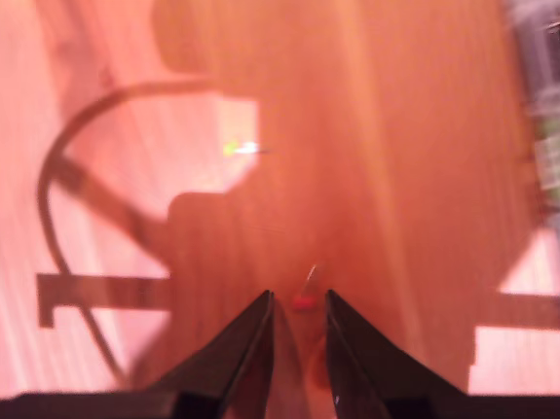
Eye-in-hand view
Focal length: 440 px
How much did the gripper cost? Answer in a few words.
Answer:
Can't tell from the photo.
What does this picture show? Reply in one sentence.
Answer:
A blurry close-up shows a dark two-fingered gripper over an orange-pink, wood-like surface with broad shadows, a tiny red item near the fingertips and a tiny green item farther away.
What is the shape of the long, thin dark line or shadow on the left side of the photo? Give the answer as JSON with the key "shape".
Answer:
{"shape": "curved arc"}
What's the camera's distance to the spot at (318, 184)? Roughly is fine. Reply in plain English.
Answer:
Looking through the camera, the spot at (318, 184) is about 5 inches away.
For this image, determine the depth of the tiny red pin near (304, 302). Roughly is fine. Reply in plain English.
Answer:
The distance between the lens and the tiny red pin near (304, 302) is 5 inches.
